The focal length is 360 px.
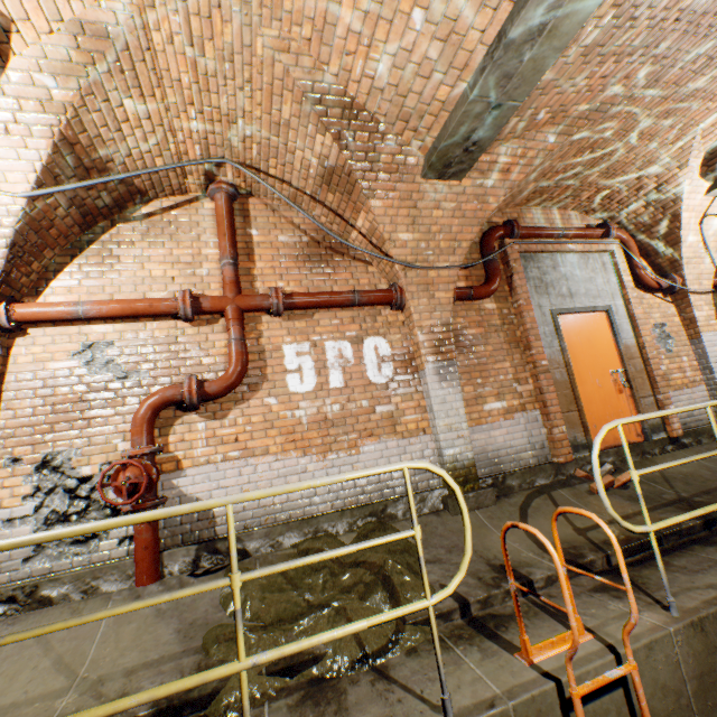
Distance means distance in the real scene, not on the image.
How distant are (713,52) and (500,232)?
266 cm

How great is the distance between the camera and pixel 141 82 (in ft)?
10.1

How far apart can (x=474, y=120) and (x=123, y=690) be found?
5364mm

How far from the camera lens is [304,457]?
4.16m

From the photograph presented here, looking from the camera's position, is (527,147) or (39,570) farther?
(527,147)

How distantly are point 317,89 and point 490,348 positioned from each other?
3795 mm

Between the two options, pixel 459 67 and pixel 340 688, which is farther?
pixel 459 67

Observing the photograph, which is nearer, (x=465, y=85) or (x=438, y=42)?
(x=438, y=42)

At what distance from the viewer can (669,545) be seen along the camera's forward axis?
347 centimetres

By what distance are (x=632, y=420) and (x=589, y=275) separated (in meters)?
4.21

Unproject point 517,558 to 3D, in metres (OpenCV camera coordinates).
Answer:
(1.51, 1.90, 3.41)

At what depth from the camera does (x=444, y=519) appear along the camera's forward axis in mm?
4129

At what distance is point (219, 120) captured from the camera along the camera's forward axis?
359cm

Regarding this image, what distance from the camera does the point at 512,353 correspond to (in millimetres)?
5305

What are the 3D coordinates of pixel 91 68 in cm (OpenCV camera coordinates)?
(-210, -228, 282)

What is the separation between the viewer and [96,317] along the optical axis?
3795 millimetres

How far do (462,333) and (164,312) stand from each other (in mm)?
3826

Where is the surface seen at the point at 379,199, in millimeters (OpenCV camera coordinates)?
(243, -1862, 4211)

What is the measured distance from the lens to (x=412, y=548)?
3.68 meters

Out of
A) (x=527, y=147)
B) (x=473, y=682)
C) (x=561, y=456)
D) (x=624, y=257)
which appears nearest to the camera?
(x=473, y=682)

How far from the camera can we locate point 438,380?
4637 mm

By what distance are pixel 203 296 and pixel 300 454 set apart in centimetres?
213

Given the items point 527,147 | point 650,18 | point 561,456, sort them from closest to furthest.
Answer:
point 650,18
point 527,147
point 561,456
